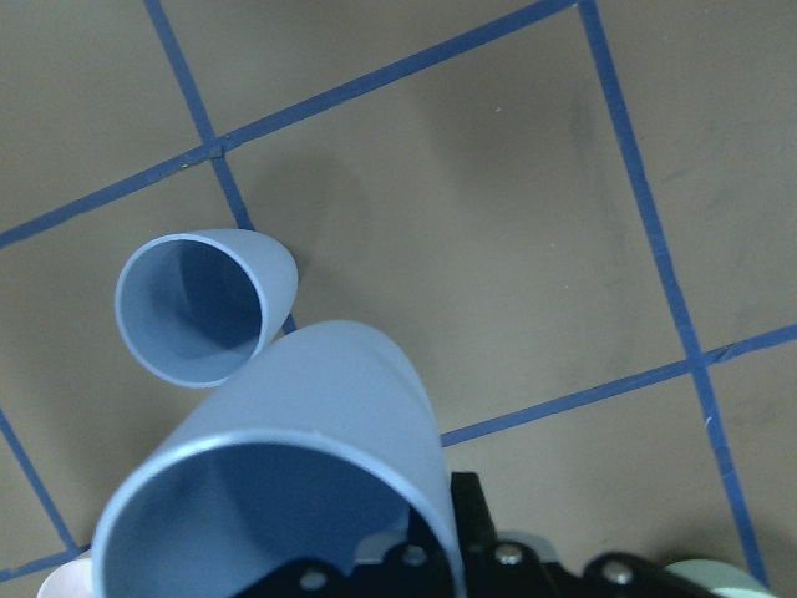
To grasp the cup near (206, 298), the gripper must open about 9.0 centimetres.
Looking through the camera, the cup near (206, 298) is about 36.1 centimetres away.
